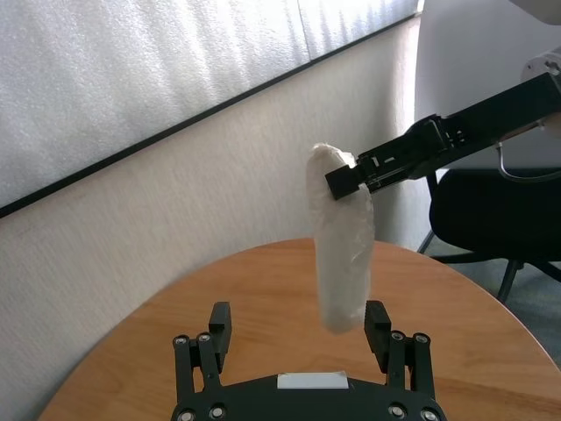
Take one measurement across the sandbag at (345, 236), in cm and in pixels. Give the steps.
Real size ≈ 4.0 cm
Endpoints: (314, 240), (374, 233)
Size in the image = √((374 − 314)² + (240 − 233)²) = 60 px
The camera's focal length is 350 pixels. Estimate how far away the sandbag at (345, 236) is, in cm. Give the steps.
Distance = focal length × real size / size in the image = 350 × 4.0 / 60 = 23.3 cm
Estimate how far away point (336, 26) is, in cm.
88.0
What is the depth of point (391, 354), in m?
0.136
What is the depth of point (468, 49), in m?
1.104
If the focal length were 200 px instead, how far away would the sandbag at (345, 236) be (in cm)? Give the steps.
Distance = focal length × real size / size in the image = 200 × 4.0 / 60 = 13.3 cm
